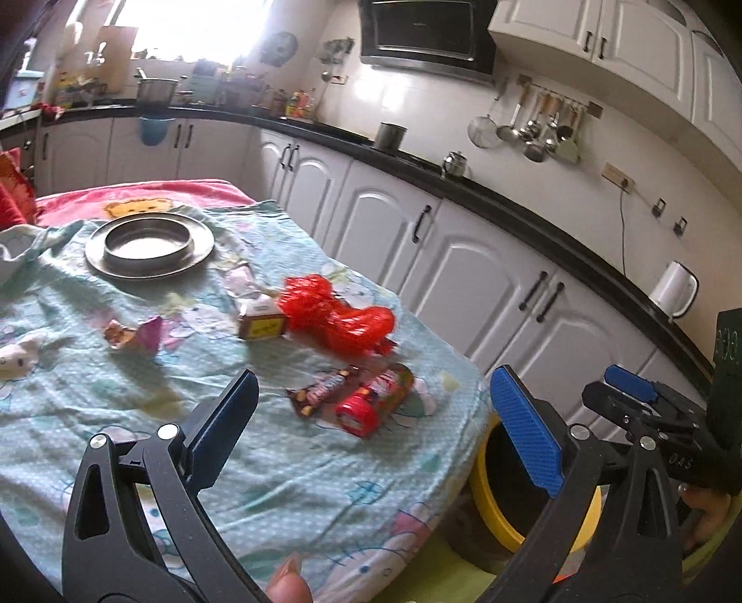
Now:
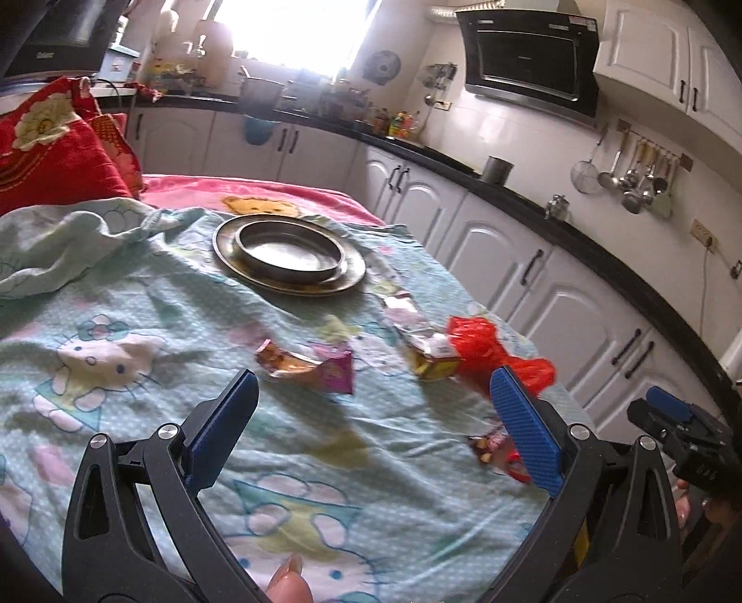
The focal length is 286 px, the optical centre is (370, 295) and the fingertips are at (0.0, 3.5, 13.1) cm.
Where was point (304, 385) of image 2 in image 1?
[136, 353]
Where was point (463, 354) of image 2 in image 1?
[288, 310]
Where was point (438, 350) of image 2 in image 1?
[254, 309]
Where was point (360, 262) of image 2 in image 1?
[207, 242]
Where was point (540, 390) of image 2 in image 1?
[377, 338]
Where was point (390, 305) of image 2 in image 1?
[230, 276]
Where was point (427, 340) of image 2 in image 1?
[249, 301]
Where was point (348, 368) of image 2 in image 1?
[157, 332]
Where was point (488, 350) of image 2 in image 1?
[314, 304]
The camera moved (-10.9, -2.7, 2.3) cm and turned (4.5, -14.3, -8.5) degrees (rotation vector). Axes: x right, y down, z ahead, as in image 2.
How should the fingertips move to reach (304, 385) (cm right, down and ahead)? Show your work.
Same point in image 1: (136, 353)
Lens distortion: too large to triangulate
Estimated depth ≈ 20.4 cm
Right of the camera ≈ -5.0 cm
Down from the camera ≈ 6.8 cm
Offset = (right, down, depth) − fingertips = (-5.0, 6.8, 20.4) − (0.0, 3.5, 13.1) = (-5.0, 3.3, 7.3) cm
Between the fingers? no
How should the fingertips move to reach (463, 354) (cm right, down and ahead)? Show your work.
Same point in image 1: (288, 310)
Lens distortion: too large to triangulate
Estimated depth ≈ 27.8 cm
Right of the camera ≈ 9.5 cm
Down from the camera ≈ 6.0 cm
Offset = (right, down, depth) − fingertips = (9.5, 6.0, 27.8) − (0.0, 3.5, 13.1) = (9.5, 2.5, 14.7) cm
Between the fingers? no
